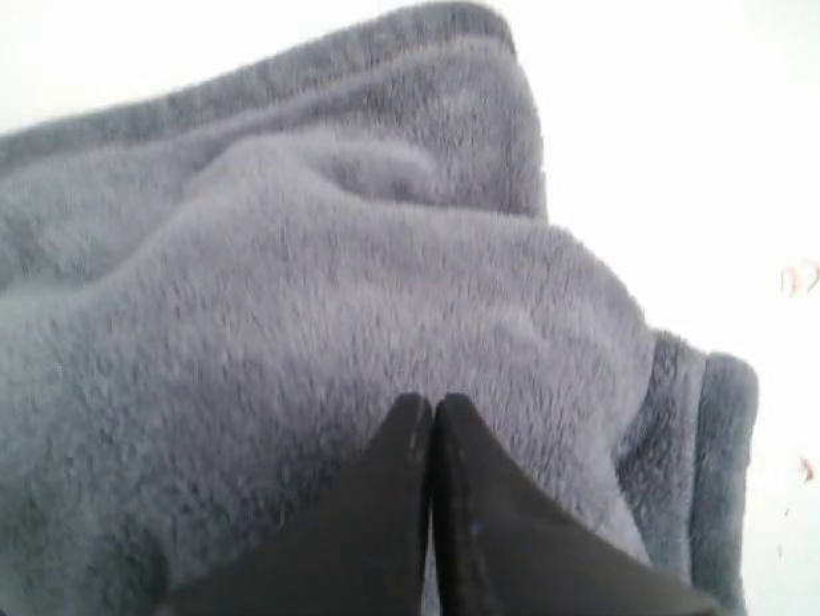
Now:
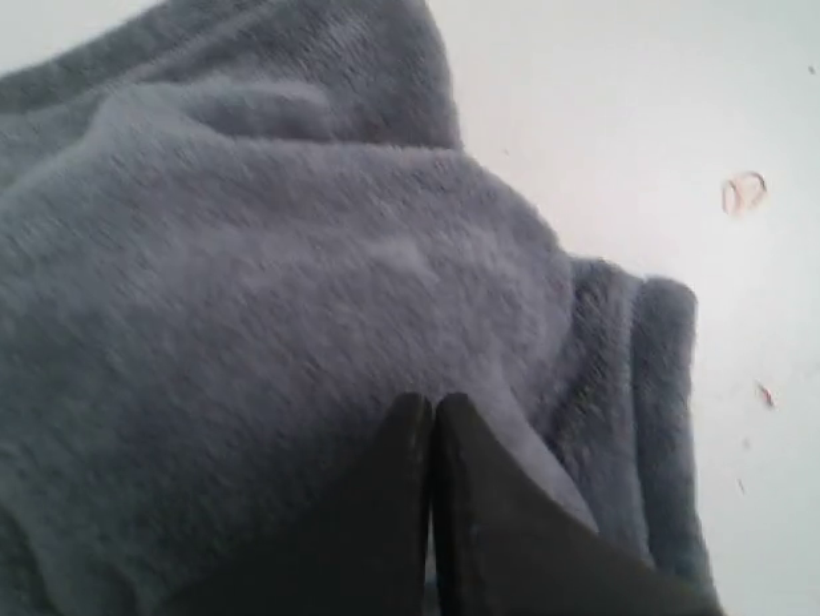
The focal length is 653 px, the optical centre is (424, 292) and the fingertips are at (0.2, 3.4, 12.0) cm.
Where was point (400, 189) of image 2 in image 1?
[509, 257]
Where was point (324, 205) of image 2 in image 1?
[445, 268]
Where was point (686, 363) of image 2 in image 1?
[747, 437]
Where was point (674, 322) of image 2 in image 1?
[740, 397]
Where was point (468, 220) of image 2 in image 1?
[570, 291]
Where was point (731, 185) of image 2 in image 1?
[789, 272]
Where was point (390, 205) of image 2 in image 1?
[500, 271]
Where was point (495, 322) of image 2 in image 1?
[598, 390]
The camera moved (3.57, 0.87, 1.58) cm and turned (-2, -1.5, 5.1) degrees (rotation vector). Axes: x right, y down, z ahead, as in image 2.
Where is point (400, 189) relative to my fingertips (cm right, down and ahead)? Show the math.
Match in image 1: (509, 257)
Lens distortion: small
Corrected for the turn = (509, 257) rotated by (2, 1.5, -5.1) degrees = (522, 226)
Disparity in x = 522 - 400 = 122 px
Pixels from centre = 522 - 424 = 98 px
Depth = (focal length * move right - pixels from centre * move ahead) / disparity = (653 * 3.57 - 98 * 1.58) / 122 = (2331.21 - 154.84) / 122 = 2176.37 / 122 = 17.8 cm
Right of the camera = (x - centre x) * depth / focal length = (400 - 424) * 17.8 / 653 = -0.7 cm
Down from the camera = (y - centre y) * depth / focal length = (189 - 292) * 17.8 / 653 = -2.8 cm
From the fingertips = (right, down, depth) - fingertips = (-0.7, -2.8, 17.8) - (0.2, 3.4, 12.0) = (-0.9, -6.2, 5.8) cm
Would the fingertips close on that exact spot? no
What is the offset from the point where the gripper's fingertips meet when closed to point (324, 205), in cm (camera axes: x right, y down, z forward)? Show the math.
Match in image 1: (445, 268)
Lens distortion: small
Corrected for the turn = (445, 268) rotated by (2, 1.5, -5.1) degrees = (459, 243)
Disparity in x = 459 - 324 = 135 px
Pixels from centre = 459 - 424 = 35 px
Depth = (focal length * move right - pixels from centre * move ahead) / disparity = (653 * 3.57 - 35 * 1.58) / 135 = (2331.21 - 55.3) / 135 = 2275.91 / 135 = 16.9 cm
Right of the camera = (x - centre x) * depth / focal length = (324 - 424) * 16.9 / 653 = -2.6 cm
Down from the camera = (y - centre y) * depth / focal length = (205 - 292) * 16.9 / 653 = -2.3 cm
From the fingertips = (right, down, depth) - fingertips = (-2.6, -2.3, 16.9) - (0.2, 3.4, 12.0) = (-2.8, -5.7, 4.9) cm
Would the fingertips close on that exact spot? no
